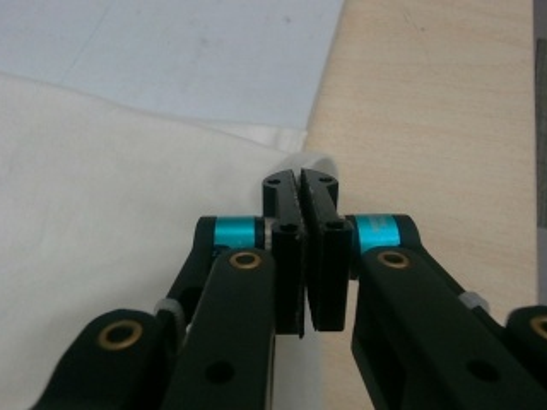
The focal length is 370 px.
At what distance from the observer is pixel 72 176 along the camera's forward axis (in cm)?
15.1

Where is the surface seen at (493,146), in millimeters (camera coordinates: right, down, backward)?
(105, -28, -181)

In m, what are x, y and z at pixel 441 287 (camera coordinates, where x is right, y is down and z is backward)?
(0.029, 0.015, -0.066)

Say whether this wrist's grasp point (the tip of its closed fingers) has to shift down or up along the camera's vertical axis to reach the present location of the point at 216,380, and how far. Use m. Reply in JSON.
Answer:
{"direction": "down", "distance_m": 0.017}

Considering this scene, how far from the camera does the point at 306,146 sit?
0.596 ft

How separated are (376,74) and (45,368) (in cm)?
19.7

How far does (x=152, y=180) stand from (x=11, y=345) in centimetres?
7.5

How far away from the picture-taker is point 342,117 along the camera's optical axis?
0.189m

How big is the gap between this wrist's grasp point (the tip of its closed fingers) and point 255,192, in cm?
4.0

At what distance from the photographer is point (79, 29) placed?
19.1 centimetres

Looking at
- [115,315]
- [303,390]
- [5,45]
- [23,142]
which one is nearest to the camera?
[115,315]

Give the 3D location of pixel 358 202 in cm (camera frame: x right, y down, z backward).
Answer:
(3.8, -0.1, -16.9)

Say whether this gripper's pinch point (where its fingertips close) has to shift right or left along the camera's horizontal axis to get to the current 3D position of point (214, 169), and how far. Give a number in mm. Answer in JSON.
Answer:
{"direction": "left", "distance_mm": 29}

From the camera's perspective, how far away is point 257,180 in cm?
15.1

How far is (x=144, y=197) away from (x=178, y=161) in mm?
20

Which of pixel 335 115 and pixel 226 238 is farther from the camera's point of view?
pixel 335 115

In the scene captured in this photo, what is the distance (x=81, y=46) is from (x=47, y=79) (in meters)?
0.025

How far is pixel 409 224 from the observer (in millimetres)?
90

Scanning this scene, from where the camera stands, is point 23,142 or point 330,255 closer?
point 330,255

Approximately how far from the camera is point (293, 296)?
0.086m

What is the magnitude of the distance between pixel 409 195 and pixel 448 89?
0.224ft

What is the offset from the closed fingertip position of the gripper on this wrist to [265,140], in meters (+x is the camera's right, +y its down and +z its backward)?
(-0.008, -0.034, -0.046)

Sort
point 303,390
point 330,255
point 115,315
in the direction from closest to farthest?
1. point 115,315
2. point 330,255
3. point 303,390

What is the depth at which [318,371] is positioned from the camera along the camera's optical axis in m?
0.139

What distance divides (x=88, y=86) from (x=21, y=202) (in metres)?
0.064

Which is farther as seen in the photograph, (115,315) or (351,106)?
(351,106)

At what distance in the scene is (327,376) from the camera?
0.138 m
